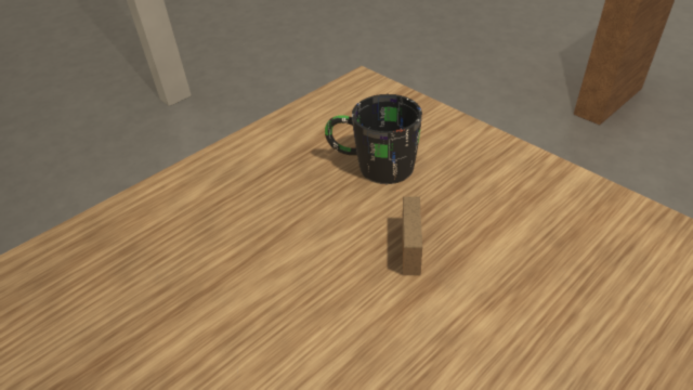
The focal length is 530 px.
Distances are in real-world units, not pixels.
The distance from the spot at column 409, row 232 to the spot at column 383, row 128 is 202 millimetres.
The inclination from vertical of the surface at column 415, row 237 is 89 deg.
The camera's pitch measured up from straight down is 48 deg.
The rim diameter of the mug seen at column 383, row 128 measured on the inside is 78 millimetres.
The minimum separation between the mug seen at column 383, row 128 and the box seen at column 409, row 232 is 69 millimetres.
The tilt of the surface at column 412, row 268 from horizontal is 90 deg.
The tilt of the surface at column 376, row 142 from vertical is 3 deg.
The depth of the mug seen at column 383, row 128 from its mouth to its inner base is 83 millimetres.
